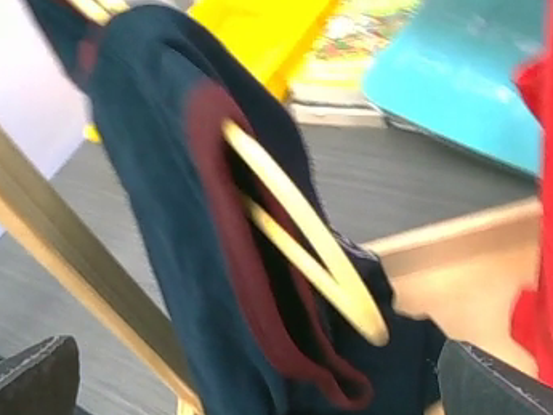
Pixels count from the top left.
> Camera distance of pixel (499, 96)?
about 691 mm
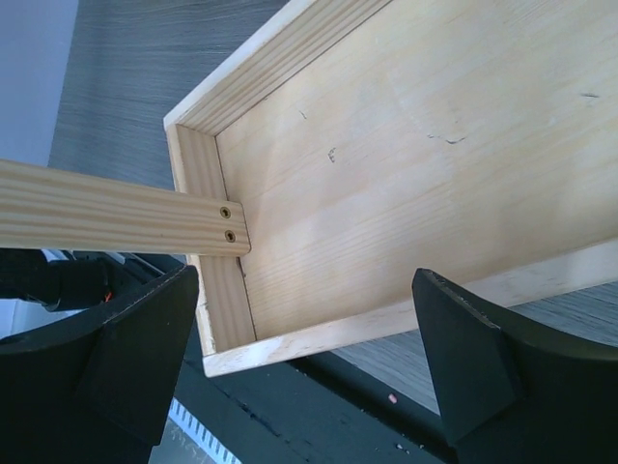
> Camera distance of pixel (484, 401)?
about 89 mm
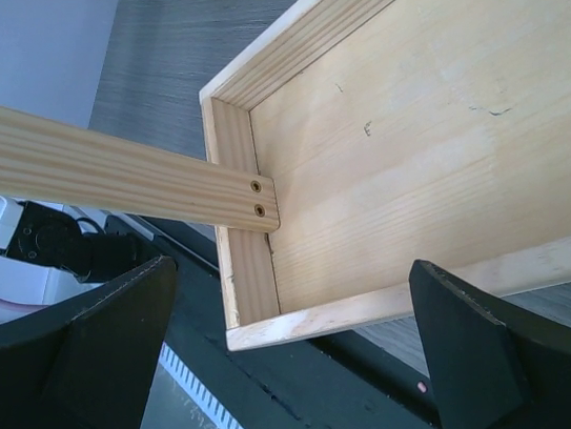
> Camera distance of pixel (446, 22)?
about 271 mm
